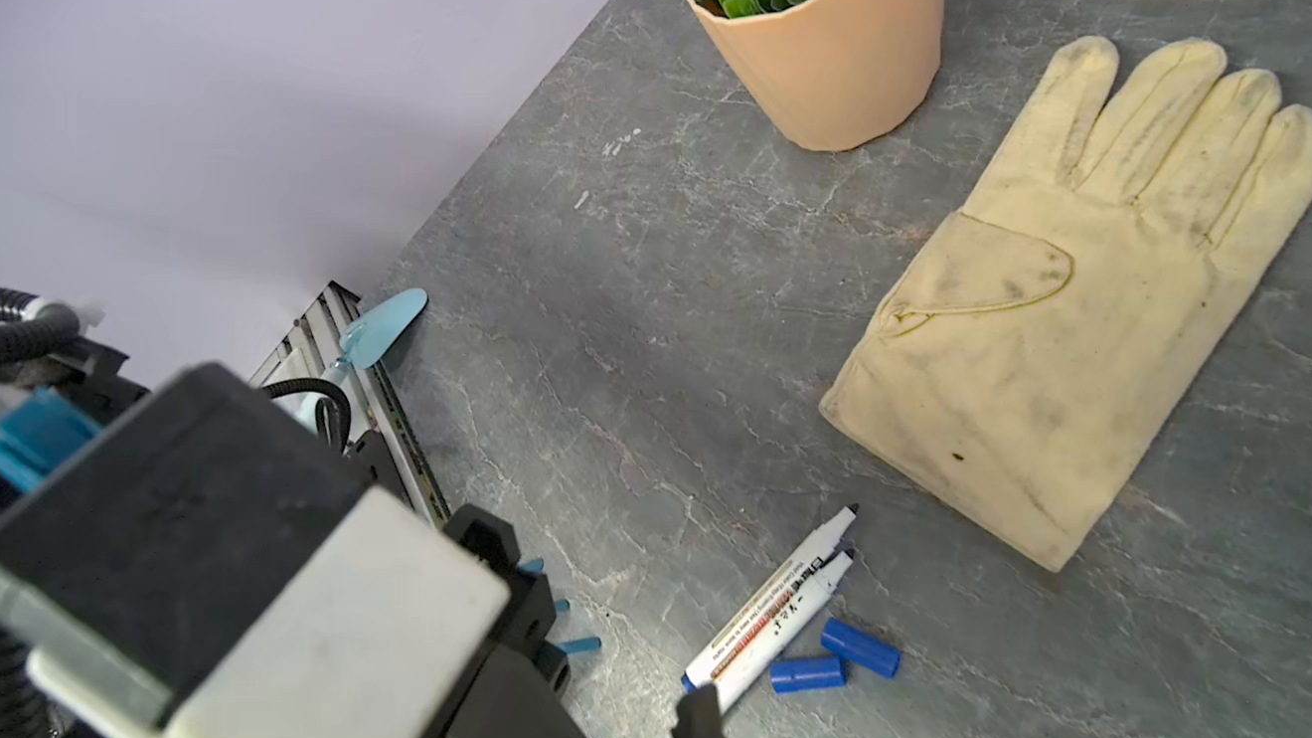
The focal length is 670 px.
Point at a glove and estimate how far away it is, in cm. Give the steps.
Pixel: (1045, 331)
Edge pixels: (935, 493), (1225, 61)
Span in the image = sqrt((1225 - 935)^2 + (493 - 61)^2) = 520 px
Actual span ≈ 23.8 cm
Distance = focal length * actual span / span in the image = 670 * 23.8 / 520 = 30.7 cm
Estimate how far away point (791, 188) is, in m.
0.45
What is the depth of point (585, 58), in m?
0.63
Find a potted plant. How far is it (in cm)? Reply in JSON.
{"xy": [832, 38], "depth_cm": 34.4}
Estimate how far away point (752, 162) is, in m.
0.47
